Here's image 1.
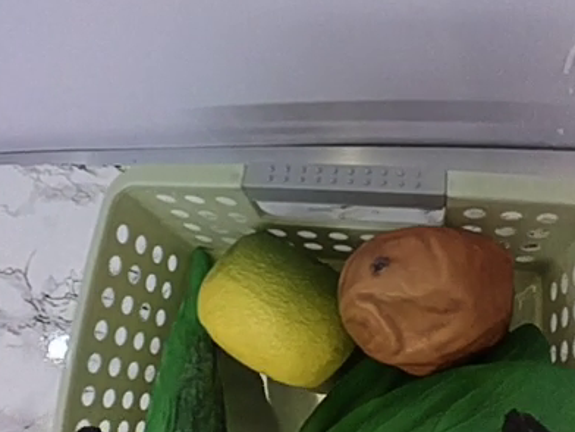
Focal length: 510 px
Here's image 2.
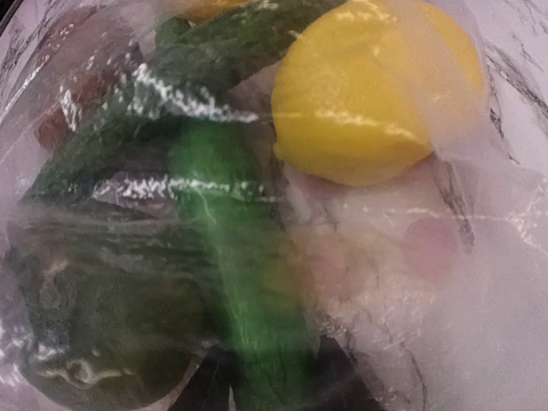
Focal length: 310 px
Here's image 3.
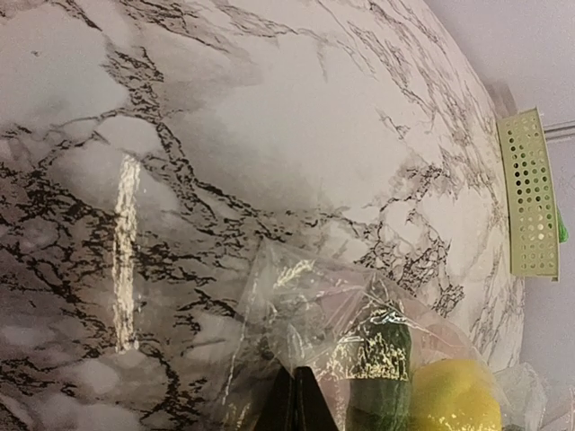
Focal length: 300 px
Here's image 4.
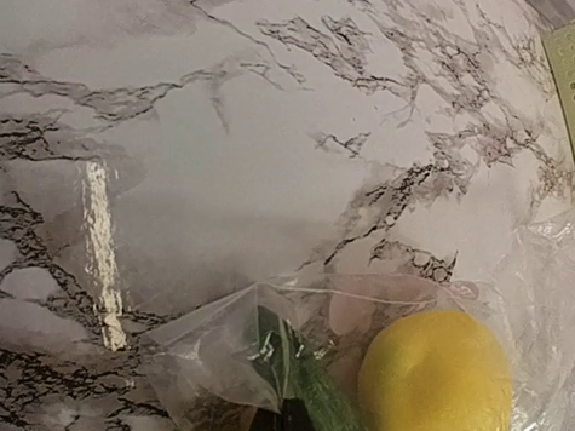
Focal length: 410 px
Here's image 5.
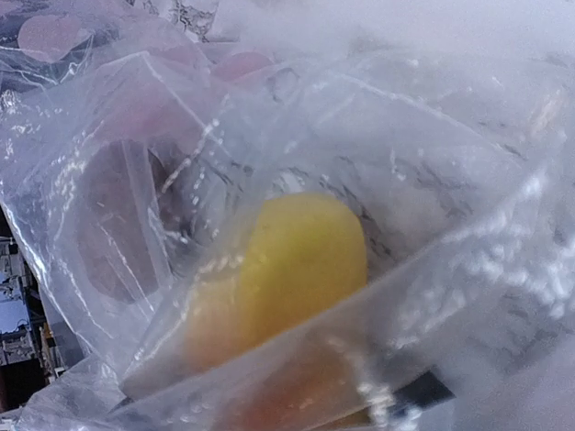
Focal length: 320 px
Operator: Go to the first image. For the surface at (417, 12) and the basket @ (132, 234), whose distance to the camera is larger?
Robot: The basket @ (132, 234).
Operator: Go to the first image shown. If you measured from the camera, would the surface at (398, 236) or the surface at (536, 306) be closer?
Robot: The surface at (398, 236).
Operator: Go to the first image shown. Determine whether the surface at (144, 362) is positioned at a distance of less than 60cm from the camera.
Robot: Yes.
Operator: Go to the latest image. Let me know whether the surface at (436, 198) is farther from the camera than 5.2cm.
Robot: Yes.
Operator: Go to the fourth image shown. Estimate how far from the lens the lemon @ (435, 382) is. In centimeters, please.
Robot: Approx. 12.9cm.
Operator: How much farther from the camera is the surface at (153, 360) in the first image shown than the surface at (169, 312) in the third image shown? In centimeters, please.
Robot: 17.0cm.
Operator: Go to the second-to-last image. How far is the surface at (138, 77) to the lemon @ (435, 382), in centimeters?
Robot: Approx. 15.0cm.
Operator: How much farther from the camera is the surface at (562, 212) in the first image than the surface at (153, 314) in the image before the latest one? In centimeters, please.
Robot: 4.6cm.
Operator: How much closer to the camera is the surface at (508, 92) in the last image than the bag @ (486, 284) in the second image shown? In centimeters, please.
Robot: 3.5cm.
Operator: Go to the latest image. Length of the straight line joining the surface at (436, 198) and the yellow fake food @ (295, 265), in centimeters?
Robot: Approx. 4.5cm.
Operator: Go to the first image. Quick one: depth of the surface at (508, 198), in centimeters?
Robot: Approx. 17.3cm.
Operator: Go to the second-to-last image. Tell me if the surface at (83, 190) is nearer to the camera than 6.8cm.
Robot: No.
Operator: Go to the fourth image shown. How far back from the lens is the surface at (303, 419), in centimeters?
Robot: Approx. 8.1cm.
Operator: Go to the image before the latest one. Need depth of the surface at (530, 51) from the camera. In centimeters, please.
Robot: Approx. 37.5cm.
